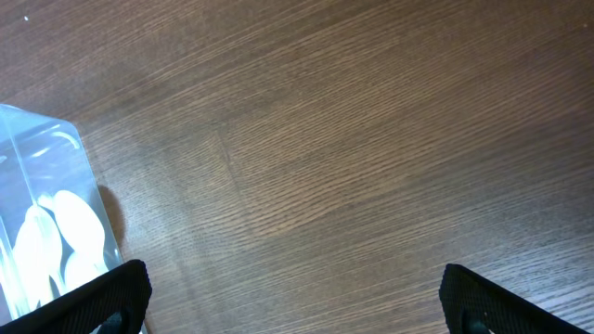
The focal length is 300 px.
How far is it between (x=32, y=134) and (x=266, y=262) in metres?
0.249

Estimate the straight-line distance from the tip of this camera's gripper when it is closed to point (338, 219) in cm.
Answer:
15.2

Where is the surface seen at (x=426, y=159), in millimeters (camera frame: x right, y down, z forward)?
(103, -5, 234)

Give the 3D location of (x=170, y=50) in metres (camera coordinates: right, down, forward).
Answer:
(-0.110, -0.102, 0.265)

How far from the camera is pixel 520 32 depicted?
0.227 metres

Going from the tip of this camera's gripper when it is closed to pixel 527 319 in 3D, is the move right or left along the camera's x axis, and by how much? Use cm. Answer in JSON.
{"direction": "right", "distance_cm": 4.8}

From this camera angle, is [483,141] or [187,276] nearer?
[483,141]

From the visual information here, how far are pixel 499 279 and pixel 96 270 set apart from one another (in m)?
0.331

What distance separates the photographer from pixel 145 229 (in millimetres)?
265

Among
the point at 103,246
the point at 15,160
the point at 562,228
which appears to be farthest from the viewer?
the point at 15,160

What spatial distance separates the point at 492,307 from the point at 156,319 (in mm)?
273

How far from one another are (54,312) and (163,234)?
213mm

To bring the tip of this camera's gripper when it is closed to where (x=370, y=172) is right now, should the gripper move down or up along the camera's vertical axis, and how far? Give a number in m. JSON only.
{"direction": "up", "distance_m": 0.030}

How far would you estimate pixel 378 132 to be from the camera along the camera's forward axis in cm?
24.0

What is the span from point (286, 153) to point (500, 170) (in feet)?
0.543

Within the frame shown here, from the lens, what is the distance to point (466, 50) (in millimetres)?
232

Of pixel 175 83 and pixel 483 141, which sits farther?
pixel 175 83

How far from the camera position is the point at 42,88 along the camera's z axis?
0.926 feet

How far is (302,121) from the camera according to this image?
9.76 inches

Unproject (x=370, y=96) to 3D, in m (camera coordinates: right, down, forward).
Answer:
(0.061, -0.056, 0.241)

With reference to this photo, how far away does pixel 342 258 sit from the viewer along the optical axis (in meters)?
0.241

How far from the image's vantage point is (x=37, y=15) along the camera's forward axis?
285mm

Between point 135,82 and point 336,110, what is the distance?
0.182 metres

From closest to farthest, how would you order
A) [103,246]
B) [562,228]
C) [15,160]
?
[562,228] < [103,246] < [15,160]

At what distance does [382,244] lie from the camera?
0.778ft

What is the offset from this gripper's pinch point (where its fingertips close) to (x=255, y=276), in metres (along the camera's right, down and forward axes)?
(-0.032, 0.058, 0.155)
